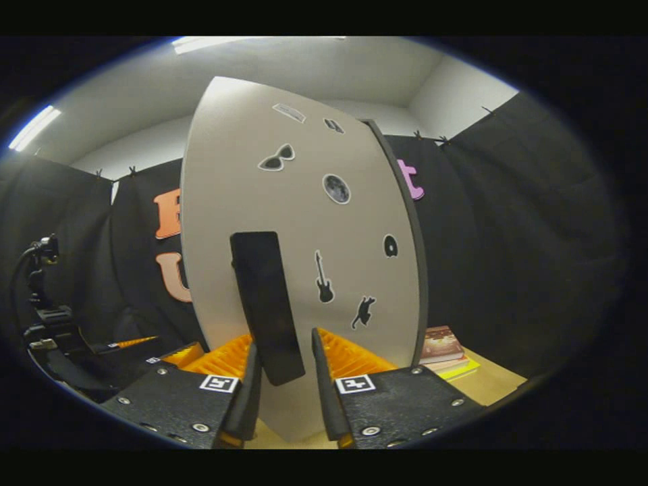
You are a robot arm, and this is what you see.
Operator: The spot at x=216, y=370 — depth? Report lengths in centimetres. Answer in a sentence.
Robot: The camera is separated from the spot at x=216, y=370 by 7 centimetres.
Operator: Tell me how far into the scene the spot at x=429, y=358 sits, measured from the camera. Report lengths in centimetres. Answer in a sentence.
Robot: From the lens, the spot at x=429, y=358 is about 19 centimetres away.
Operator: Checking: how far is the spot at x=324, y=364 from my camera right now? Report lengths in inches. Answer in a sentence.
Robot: From where the picture was taken, the spot at x=324, y=364 is about 3 inches away.
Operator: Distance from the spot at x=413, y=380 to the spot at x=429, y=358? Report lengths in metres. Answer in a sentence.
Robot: A straight line from the spot at x=429, y=358 to the spot at x=413, y=380 would be 0.19 metres long.
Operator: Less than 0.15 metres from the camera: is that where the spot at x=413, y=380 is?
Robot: Yep.
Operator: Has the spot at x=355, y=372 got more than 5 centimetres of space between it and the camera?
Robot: Yep.
